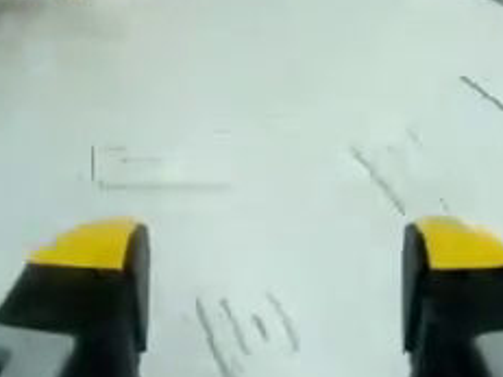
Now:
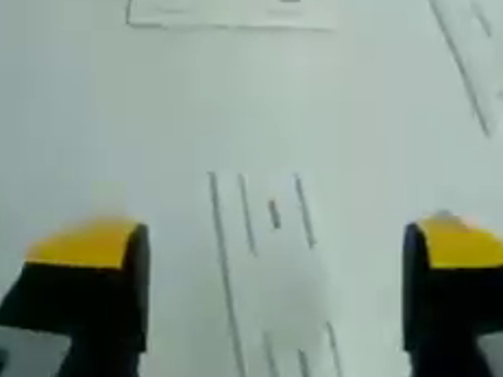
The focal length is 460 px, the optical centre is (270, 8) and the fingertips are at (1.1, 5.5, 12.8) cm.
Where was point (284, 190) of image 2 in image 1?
[264, 308]
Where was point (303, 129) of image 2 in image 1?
[268, 260]
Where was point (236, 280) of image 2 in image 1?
out of view
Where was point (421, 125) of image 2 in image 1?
[369, 245]
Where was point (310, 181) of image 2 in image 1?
[285, 299]
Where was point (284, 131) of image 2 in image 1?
[251, 263]
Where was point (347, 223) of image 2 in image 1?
[326, 328]
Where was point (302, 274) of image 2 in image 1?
[294, 373]
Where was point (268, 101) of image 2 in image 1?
[232, 241]
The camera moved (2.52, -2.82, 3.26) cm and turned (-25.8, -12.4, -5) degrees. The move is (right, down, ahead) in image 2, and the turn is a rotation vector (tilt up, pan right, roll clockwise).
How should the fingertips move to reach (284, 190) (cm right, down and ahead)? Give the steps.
In image 1: (264, 308)
Lens distortion: too large to triangulate
Depth by eye ≈ 17.6 cm
Right of the camera ≈ 0.6 cm
Down from the camera ≈ 7.4 cm
From the fingertips = (right, down, depth) - fingertips = (0.6, 7.4, 17.6) - (1.1, 5.5, 12.8) = (-0.5, 1.9, 4.8) cm
Would the fingertips close on that exact spot? no
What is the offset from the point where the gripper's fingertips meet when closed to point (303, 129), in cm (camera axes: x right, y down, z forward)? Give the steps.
In image 1: (268, 260)
Lens distortion: too large to triangulate
Depth by eye ≈ 19.8 cm
Right of the camera ≈ 1.5 cm
Down from the camera ≈ 5.4 cm
From the fingertips = (right, down, depth) - fingertips = (1.5, 5.4, 19.8) - (1.1, 5.5, 12.8) = (0.4, -0.1, 7.0) cm
Would the fingertips close on that exact spot? no
